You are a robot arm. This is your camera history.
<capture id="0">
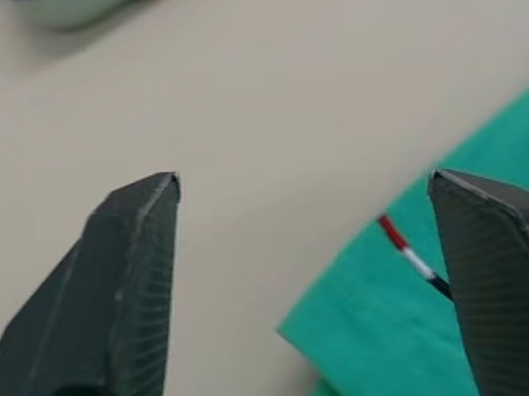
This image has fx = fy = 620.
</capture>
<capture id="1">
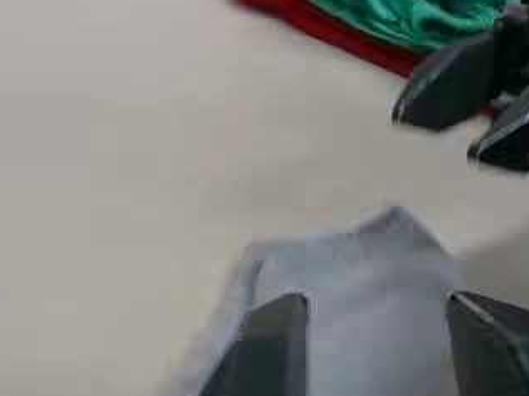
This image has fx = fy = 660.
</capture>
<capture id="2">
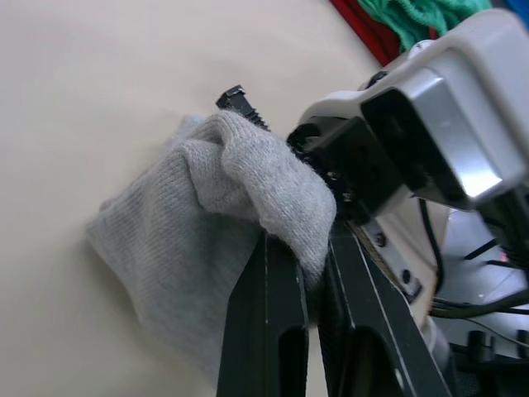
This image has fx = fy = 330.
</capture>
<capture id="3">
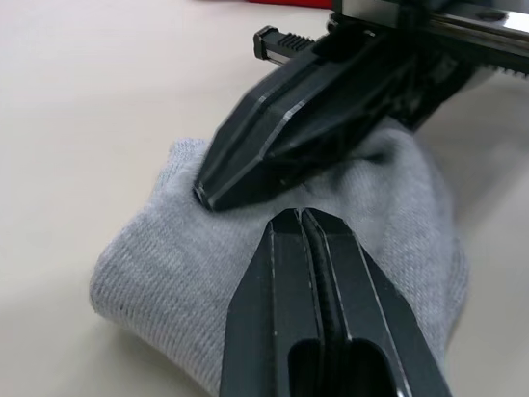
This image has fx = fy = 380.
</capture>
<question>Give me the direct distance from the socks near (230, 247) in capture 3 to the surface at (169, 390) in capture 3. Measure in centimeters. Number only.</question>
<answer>3.4</answer>
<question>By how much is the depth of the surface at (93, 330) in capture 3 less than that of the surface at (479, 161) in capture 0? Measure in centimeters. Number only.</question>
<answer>12.5</answer>
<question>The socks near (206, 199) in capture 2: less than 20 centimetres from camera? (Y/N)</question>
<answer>Y.</answer>
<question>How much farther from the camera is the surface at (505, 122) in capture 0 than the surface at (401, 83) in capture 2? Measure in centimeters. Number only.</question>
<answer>14.4</answer>
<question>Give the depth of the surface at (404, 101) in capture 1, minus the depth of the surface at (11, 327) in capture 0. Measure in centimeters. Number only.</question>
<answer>14.8</answer>
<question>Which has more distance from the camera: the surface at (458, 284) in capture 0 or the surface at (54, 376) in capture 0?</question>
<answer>surface at (458, 284) in capture 0</answer>
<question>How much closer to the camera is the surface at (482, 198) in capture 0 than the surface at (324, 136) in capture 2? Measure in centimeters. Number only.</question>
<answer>4.4</answer>
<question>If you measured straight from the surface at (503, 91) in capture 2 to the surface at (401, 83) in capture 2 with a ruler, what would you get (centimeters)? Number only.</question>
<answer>2.3</answer>
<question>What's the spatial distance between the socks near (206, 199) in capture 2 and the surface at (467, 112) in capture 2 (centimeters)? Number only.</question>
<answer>6.7</answer>
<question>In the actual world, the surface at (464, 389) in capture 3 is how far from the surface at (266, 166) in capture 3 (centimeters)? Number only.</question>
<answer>6.8</answer>
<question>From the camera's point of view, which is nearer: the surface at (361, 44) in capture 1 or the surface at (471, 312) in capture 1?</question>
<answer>surface at (471, 312) in capture 1</answer>
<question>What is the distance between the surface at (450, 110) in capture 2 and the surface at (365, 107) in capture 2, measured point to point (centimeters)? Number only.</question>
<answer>2.5</answer>
